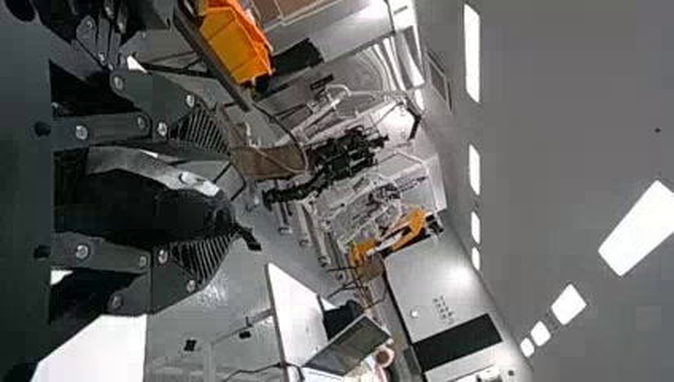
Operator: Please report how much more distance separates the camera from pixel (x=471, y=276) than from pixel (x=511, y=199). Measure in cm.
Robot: 319.9
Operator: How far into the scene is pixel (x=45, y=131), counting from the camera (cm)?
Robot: 8.4
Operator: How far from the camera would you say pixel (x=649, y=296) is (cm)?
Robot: 292.4
